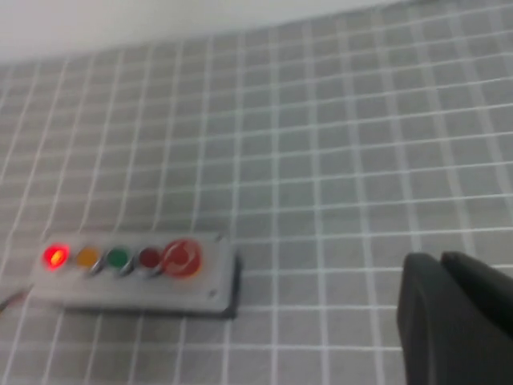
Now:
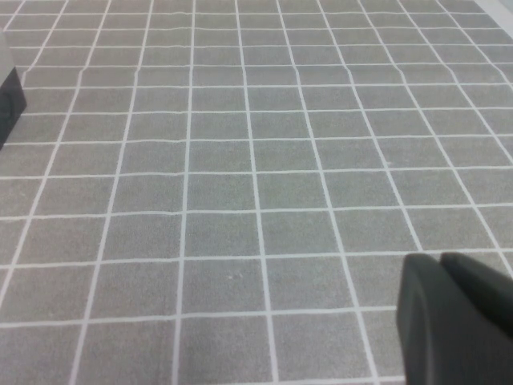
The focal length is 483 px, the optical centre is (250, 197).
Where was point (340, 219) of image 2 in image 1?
out of view
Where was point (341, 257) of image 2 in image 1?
out of view
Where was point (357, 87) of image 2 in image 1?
out of view
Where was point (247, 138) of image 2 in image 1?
hidden
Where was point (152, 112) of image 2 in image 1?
[347, 271]
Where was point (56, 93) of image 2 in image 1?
[268, 246]
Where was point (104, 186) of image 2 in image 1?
[323, 360]
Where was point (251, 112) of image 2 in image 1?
hidden
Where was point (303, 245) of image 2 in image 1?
out of view
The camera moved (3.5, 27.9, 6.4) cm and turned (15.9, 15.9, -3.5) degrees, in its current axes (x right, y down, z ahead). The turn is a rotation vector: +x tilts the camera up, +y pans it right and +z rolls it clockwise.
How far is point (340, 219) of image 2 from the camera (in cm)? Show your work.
In image 1: out of view, so can't triangulate
Depth by eye ≈ 31.0 cm
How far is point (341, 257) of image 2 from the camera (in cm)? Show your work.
In image 1: out of view, so can't triangulate
Depth by eye ≈ 28.8 cm
